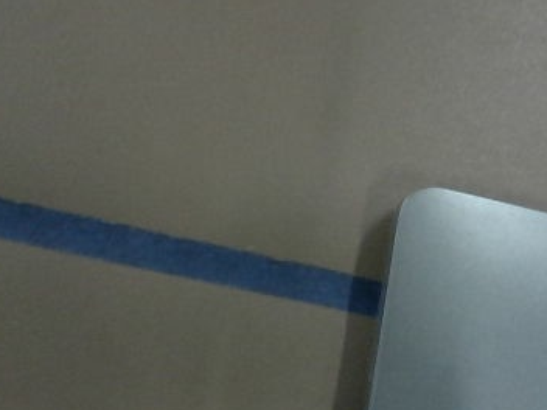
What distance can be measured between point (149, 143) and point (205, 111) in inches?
0.74

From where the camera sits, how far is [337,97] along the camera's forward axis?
21.7cm

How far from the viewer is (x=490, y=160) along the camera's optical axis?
0.215 metres

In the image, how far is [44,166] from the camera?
20.4 cm

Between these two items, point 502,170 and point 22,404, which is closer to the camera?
point 22,404

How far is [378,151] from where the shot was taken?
0.700 ft

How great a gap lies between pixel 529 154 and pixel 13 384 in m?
0.160

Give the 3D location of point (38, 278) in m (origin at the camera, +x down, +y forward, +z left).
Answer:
(0.020, 0.199, 0.063)

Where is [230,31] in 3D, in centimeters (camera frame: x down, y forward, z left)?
(-5.2, 21.8, 1.3)

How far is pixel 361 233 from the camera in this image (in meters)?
0.208

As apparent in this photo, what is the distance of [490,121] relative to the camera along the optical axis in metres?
0.218

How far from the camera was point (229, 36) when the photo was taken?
217 millimetres

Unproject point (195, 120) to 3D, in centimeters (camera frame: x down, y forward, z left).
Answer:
(-2.5, 21.1, 2.3)

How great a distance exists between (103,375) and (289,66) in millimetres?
102

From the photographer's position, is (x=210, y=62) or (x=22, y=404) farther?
(x=210, y=62)

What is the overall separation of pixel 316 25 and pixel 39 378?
127 mm

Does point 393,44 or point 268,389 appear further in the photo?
point 393,44

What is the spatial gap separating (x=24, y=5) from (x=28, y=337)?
0.094m

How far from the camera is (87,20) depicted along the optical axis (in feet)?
0.698

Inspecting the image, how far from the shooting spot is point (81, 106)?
0.208 meters

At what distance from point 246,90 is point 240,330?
0.070 m
